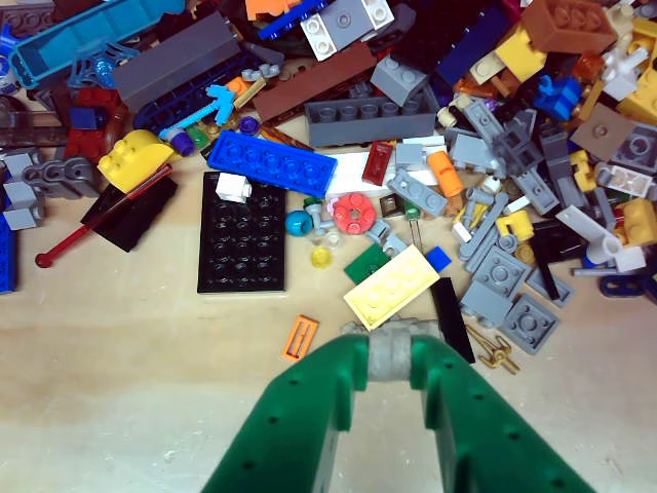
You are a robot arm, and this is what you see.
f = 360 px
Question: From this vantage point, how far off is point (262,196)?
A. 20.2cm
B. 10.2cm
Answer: A

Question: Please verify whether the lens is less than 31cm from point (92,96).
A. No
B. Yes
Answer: B

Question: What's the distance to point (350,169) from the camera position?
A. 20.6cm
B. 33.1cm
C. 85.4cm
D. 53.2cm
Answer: A

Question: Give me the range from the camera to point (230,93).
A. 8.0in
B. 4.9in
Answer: A

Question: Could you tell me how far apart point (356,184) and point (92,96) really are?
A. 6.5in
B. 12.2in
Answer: A

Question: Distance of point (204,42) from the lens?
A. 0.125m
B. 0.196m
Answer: B

